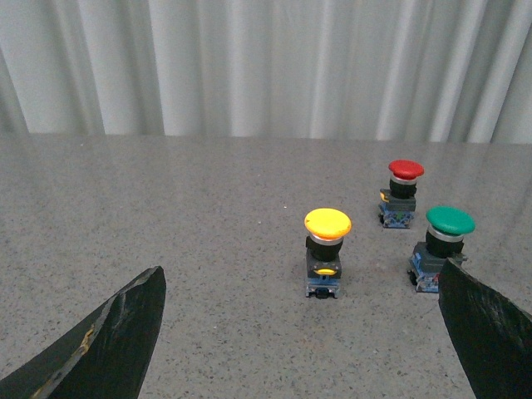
How far must the end effector move forward until its tips are level with the yellow button at (327, 253)? Use millimetres.
140 mm
You're trying to reach the yellow button at (327, 253). Move left or right?
right
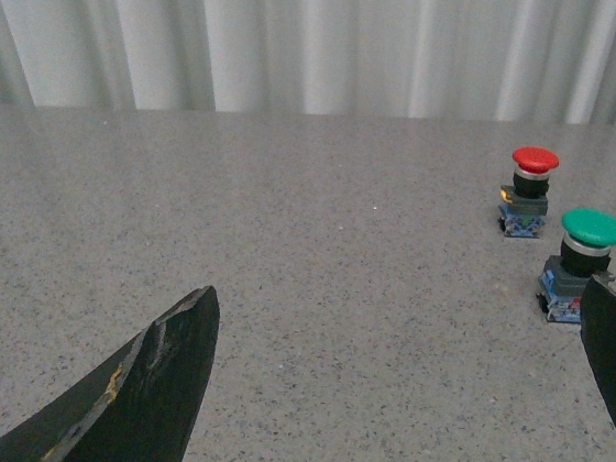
How far must the end effector move forward until its tips are level with the green button at (583, 263)? Use millimetres.
145 mm
You're trying to reach the green button at (583, 263). Move left or right?
right
